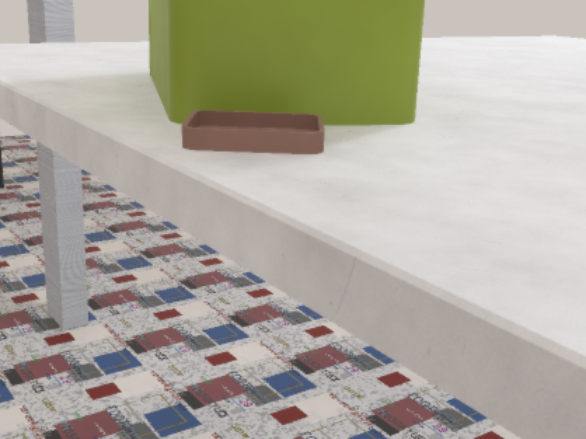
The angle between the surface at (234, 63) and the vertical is 0°.
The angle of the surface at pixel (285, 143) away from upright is 0°.
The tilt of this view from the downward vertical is 73°.
